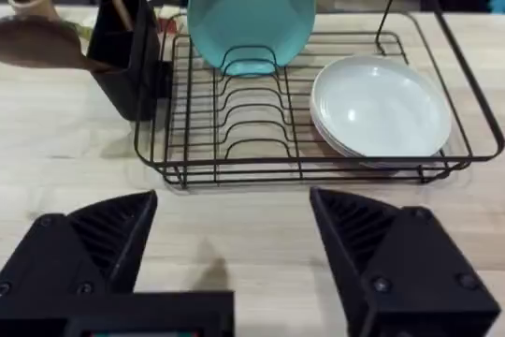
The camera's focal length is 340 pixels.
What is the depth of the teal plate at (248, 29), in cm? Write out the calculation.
Real span ≈ 17.0 cm
Edges: (191, 38), (309, 38)
Span in pixels = 309 - 191 = 118 px
Depth = focal length * real span / span in pixels = 340 * 17.0 / 118 = 49.0 cm
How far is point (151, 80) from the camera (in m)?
0.45
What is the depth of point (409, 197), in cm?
43.9
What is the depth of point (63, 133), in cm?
48.6
